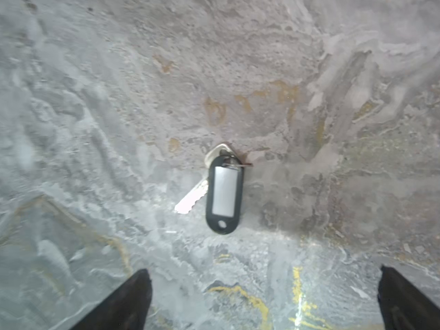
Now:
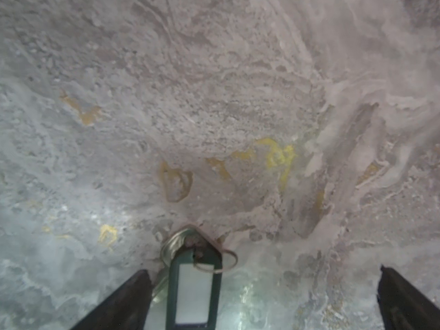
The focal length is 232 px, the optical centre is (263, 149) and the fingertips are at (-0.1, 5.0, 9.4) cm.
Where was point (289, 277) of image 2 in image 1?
[296, 193]
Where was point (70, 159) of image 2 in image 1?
[155, 95]
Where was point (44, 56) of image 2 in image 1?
[146, 33]
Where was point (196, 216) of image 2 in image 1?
[228, 137]
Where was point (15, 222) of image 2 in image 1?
[127, 133]
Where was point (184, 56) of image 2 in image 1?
[222, 25]
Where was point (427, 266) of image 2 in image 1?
[429, 202]
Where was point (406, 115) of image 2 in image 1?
[399, 60]
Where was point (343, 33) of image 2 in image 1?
out of view
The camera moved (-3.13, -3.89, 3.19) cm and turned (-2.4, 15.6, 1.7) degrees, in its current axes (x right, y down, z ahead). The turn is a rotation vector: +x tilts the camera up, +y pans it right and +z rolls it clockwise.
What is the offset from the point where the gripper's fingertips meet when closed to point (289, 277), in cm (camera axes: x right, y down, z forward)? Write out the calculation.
In image 1: (296, 193)
Lens distortion: small
Corrected for the turn = (296, 193) rotated by (2.4, -15.6, -1.7) degrees = (234, 183)
Shift in y = 183 - 277 = -94 px
Pixels from centre = 183 - 149 = 34 px
Depth = (focal length × move down - pixels from centre × move ahead) / shift = (232 × (-3.89) - 34 × 3.19) / (-94) = (-902.48 - 108.46) / (-94) = -1010.94 / (-94) = 10.8 cm
Right of the camera ≈ 1.2 cm
Down from the camera ≈ 5.6 cm
Offset = (right, down, depth) - fingertips = (1.2, 5.6, 10.8) - (-0.1, 5.0, 9.4) = (1.3, 0.6, 1.4) cm
Between the fingers? maybe
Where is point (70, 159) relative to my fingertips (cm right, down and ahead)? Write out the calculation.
In image 1: (155, 95)
Lens distortion: small
Corrected for the turn = (155, 95) rotated by (2.4, -15.6, -1.7) degrees = (60, 78)
Shift in y = 78 - 159 = -81 px
Pixels from centre = 78 - 149 = -71 px
Depth = (focal length × move down - pixels from centre × move ahead) / shift = (232 × (-3.89) - (-71) × 3.19) / (-81) = (-902.48 - (-226.49)) / (-81) = -675.99 / (-81) = 8.3 cm
Right of the camera = (x - centre x) × depth / focal length = (70 - 263) × 8.3 / 232 = -6.9 cm
Down from the camera = (y - centre y) × depth / focal length = (159 - 149) × 8.3 / 232 = 0.4 cm
Offset = (right, down, depth) - fingertips = (-6.9, 0.4, 8.3) - (-0.1, 5.0, 9.4) = (-6.8, -4.6, -1.1) cm
Between the fingers? no
